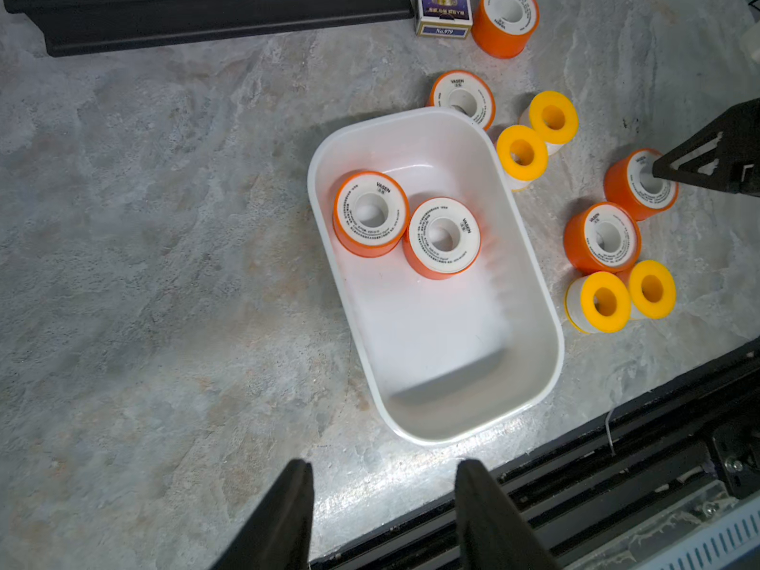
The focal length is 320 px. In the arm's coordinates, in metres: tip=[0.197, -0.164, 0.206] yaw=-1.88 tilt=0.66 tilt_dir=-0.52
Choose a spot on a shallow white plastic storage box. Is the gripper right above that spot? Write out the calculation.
Shallow white plastic storage box: pixel (458, 343)
Going straight down, the gripper lands at: (351, 389)
Gap right in the picture ≈ 0.103 m
Gap up in the picture ≈ 0.038 m
Picture right, in the arm's axes = (cos(yaw), sin(yaw)) = (cos(-1.88), sin(-1.88)) = (-0.304, -0.953)
Picture up, in the arm's axes = (-sin(yaw), cos(yaw)) = (0.953, -0.304)
Move = gap right * picture right + gap up * picture up = 0.103 * (-0.304, -0.953) + 0.038 * (0.953, -0.304) = (0.005, -0.110) m
Goal = tip + move = (0.197, -0.164) + (0.005, -0.110) = (0.202, -0.274) m
Length of the move = sqrt(0.005^2 + (-0.110)^2) = 0.110 m
Lined up (within 0.02 m)? 0.110 >= 0.02, so no
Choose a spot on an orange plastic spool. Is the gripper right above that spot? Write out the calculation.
Orange plastic spool: pixel (601, 232)
Going straight down, the gripper lands at: (351, 389)
Gap right in the picture ≈ 0.268 m
Gap up in the picture ≈ 0.149 m
Picture right, in the arm's axes = (cos(yaw), sin(yaw)) = (cos(-1.88), sin(-1.88)) = (-0.304, -0.953)
Picture up, in the arm's axes = (-sin(yaw), cos(yaw)) = (0.953, -0.304)
Move = gap right * picture right + gap up * picture up = 0.268 * (-0.304, -0.953) + 0.149 * (0.953, -0.304) = (0.061, -0.301) m
Goal = tip + move = (0.197, -0.164) + (0.061, -0.301) = (0.258, -0.465) m
Length of the move = sqrt(0.061^2 + (-0.301)^2) = 0.307 m
Lined up (within 0.02 m)? 0.307 >= 0.02, so no
